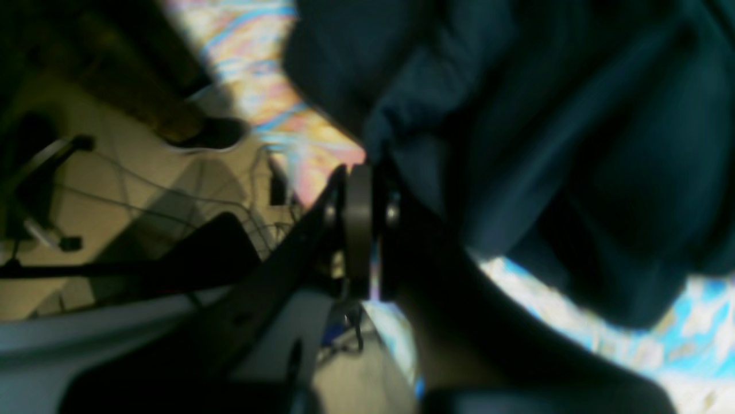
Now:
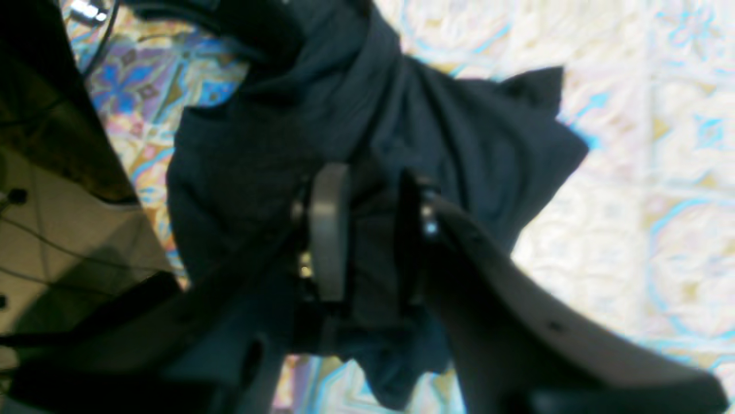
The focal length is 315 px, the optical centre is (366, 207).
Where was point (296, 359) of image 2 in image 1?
hidden
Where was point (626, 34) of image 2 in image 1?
out of view
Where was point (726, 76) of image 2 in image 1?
out of view
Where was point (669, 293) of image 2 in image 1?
out of view
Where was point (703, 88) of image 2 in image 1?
out of view
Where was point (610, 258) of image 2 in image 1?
out of view
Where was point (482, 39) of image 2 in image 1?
out of view
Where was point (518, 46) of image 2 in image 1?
out of view
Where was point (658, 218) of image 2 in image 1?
out of view
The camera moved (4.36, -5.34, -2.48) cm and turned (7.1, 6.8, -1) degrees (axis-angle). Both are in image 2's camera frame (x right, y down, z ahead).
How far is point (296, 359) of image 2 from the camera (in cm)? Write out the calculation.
Same point in image 1: hidden, so can't triangulate
Depth ≈ 19.2 cm
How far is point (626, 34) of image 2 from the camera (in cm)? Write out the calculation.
Same point in image 1: out of view, so can't triangulate
Depth ≈ 21.6 cm
